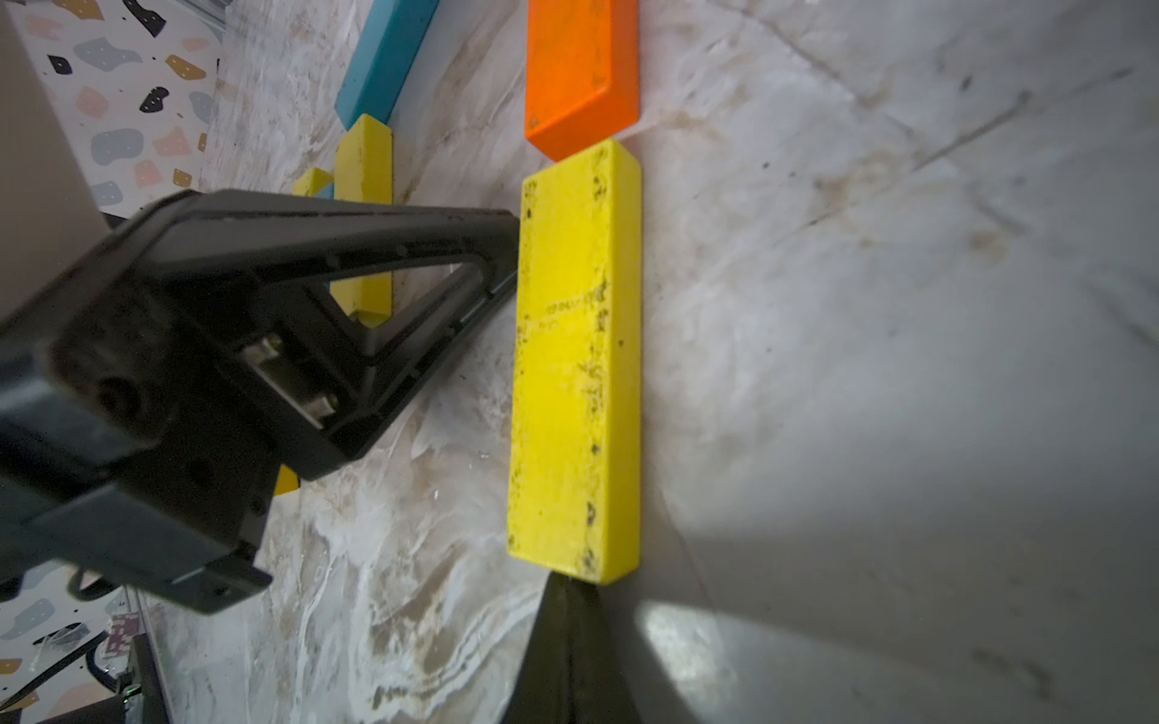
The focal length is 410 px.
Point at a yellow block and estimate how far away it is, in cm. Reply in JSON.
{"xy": [573, 493], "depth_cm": 8.5}
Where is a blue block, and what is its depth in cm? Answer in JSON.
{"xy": [392, 34], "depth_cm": 17.4}
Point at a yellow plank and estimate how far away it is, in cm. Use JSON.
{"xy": [316, 179], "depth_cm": 21.7}
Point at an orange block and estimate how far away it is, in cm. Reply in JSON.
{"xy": [581, 34], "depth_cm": 10.0}
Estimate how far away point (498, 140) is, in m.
0.140
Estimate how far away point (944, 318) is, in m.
0.063
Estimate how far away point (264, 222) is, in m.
0.097
